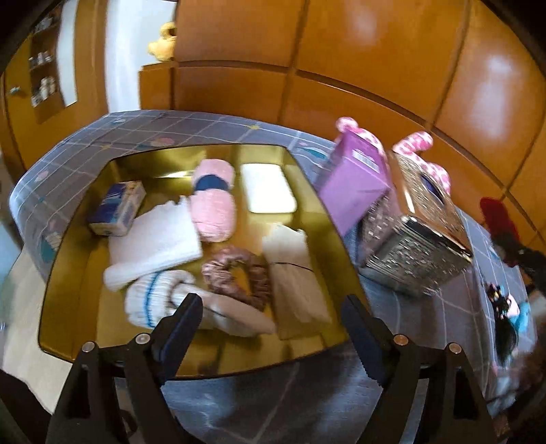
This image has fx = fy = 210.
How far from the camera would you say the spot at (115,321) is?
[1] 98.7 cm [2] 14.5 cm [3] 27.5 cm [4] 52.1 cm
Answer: 2
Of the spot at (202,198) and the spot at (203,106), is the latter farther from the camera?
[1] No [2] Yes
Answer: 2
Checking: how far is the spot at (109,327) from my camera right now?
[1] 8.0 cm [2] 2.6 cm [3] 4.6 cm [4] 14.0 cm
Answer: 4
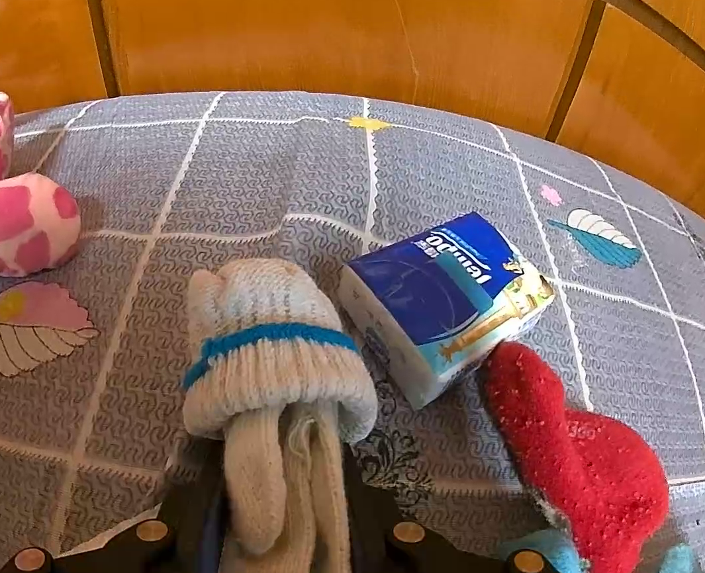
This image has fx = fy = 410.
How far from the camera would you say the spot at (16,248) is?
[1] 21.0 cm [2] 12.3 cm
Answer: 2
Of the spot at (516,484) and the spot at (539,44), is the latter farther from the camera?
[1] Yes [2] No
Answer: 1
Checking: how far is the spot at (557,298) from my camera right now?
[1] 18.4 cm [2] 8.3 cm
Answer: 1
